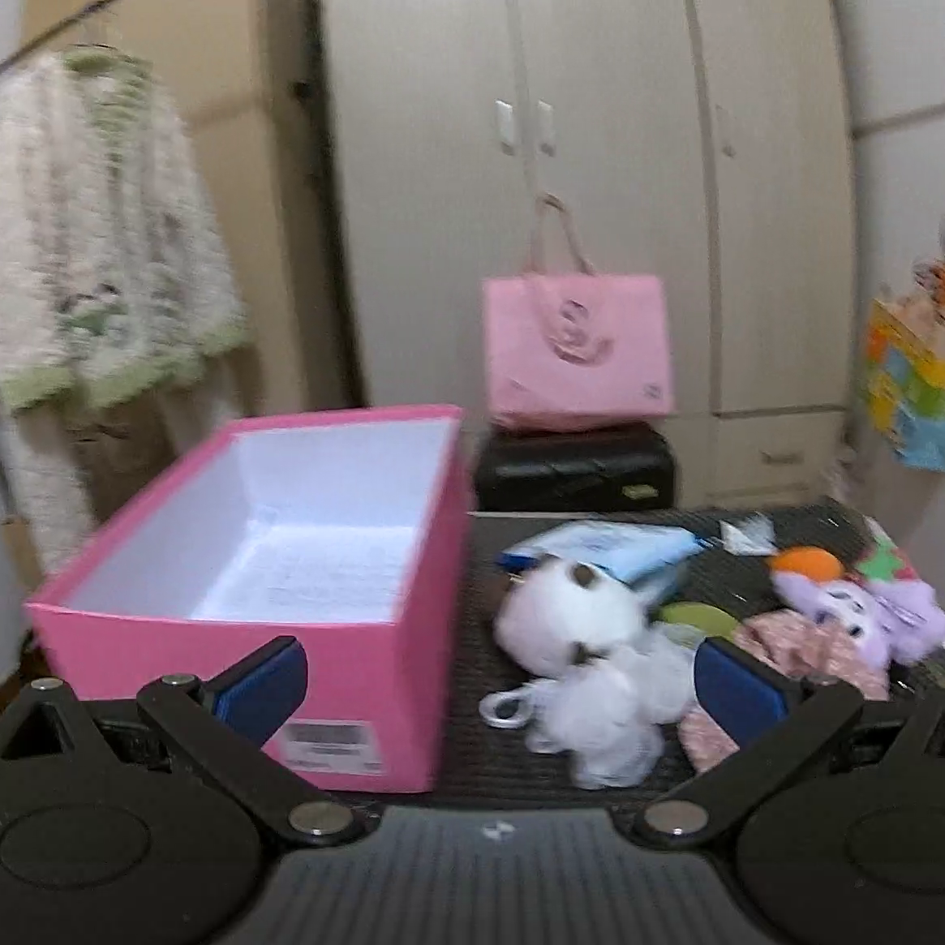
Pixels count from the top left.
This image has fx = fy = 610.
From the camera, how far is the purple plush at (894, 620)?
A) 140 millimeters
B) 294 millimeters
B
What depth would a depth sensor at the camera report for the egg-shaped orange sponge at (813, 561)?
A) 179 millimeters
B) 365 millimeters
B
Checking: how far is the pink box at (322, 529) from my camera right now?
A) 523 millimeters
B) 952 millimeters
A
Not the pixel distance, the real one: how far is the purple plush at (894, 620) from the pink box at (322, 529)?
A) 944 millimeters
B) 451 millimeters
B
how long is the round white plush at (551, 613) actually, not in the image
A) 76 millimeters
B) 168 millimeters
A
